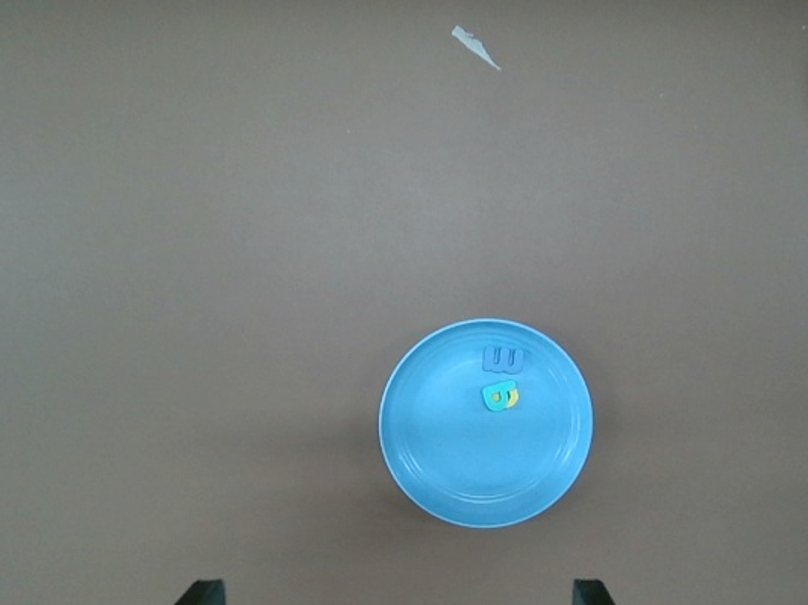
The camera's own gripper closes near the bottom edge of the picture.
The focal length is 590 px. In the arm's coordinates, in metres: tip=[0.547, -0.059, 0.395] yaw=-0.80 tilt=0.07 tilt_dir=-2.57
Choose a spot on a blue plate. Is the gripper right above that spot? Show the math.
Blue plate: pixel (485, 408)
Spot straight below the gripper: (433, 372)
Gap right in the image ≈ 0.050 m
Gap up in the image ≈ -0.036 m
Image right, in the arm's axes = (cos(yaw), sin(yaw)) = (cos(-0.80), sin(-0.80)) = (0.697, -0.717)
Image up, in the arm's axes = (-sin(yaw), cos(yaw)) = (0.717, 0.697)
Move = gap right * image right + gap up * image up = 0.050 * (0.697, -0.717) + (-0.036) * (0.717, 0.697) = (0.009, -0.061) m
New position = tip + move = (0.547, -0.059) + (0.009, -0.061) = (0.556, -0.120) m
Distance to move = sqrt(0.009^2 + (-0.061)^2) = 0.062 m
Lined up (within 0.02 m)? 0.062 >= 0.02, so no
